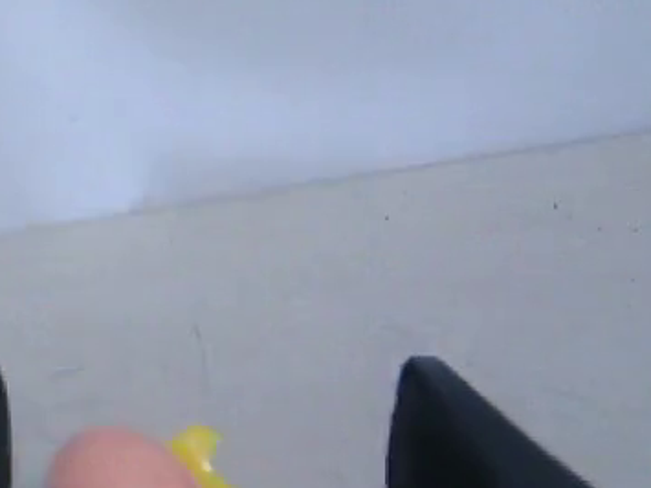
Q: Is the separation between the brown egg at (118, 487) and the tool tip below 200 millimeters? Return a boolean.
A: True
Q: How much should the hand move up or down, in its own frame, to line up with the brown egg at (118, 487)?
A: 91 millimeters down
